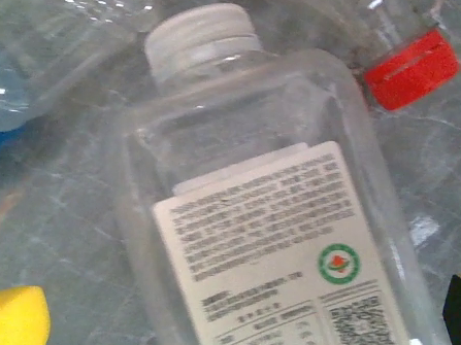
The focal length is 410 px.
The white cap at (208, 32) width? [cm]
1.9 centimeters

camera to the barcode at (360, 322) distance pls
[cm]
12.2 centimeters

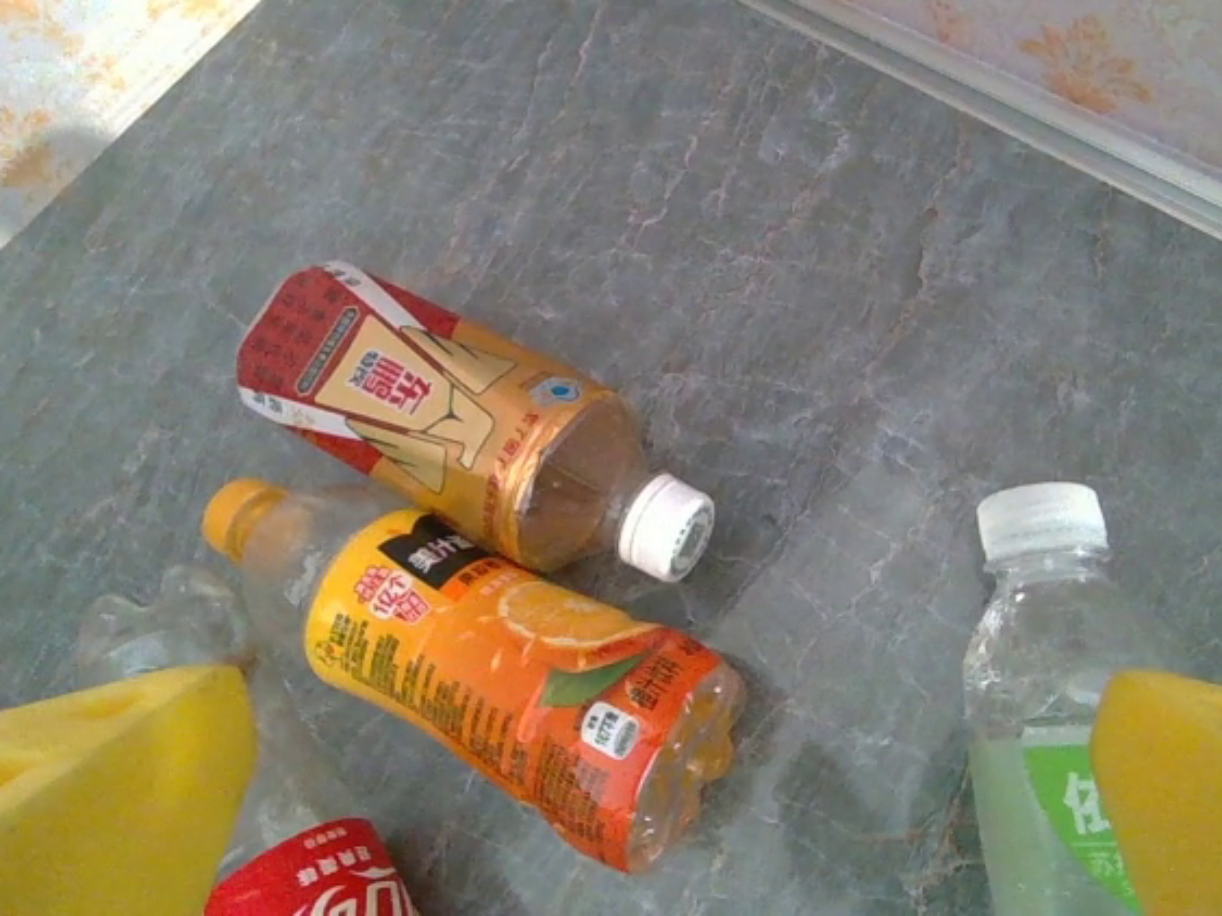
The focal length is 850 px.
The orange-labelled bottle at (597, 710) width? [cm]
5.4 centimeters

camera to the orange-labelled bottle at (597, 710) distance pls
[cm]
21.8 centimeters

